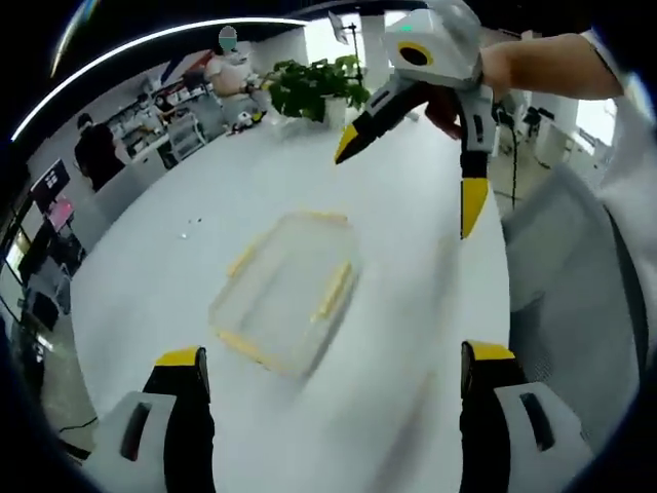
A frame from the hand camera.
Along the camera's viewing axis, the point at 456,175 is 0.439 metres out.
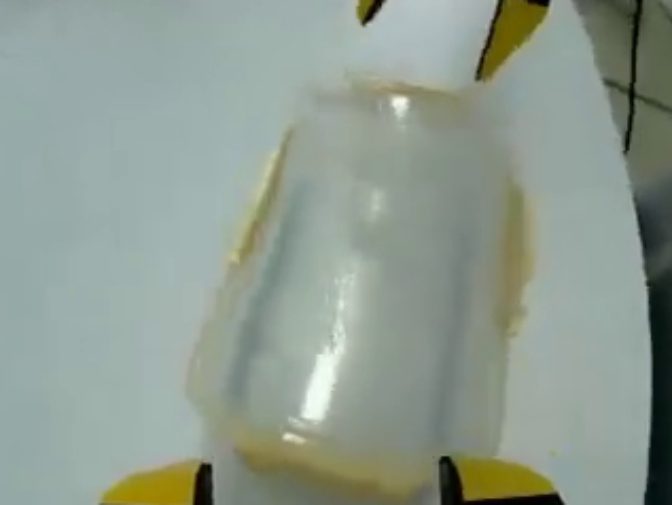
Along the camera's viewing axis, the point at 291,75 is 0.327 metres out.
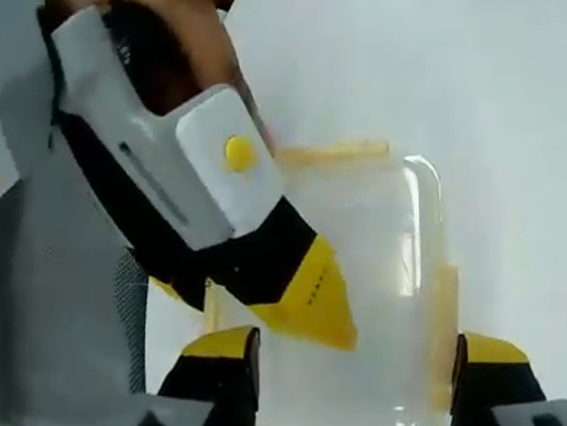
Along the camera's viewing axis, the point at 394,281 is 0.188 metres out.
